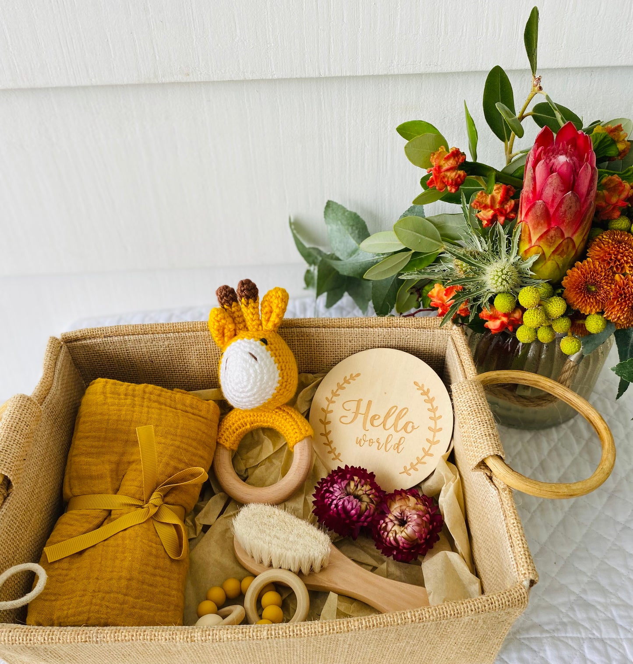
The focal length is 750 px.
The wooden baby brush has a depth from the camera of 481 mm.
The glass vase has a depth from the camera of 554 mm.
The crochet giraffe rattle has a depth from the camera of 517 mm.
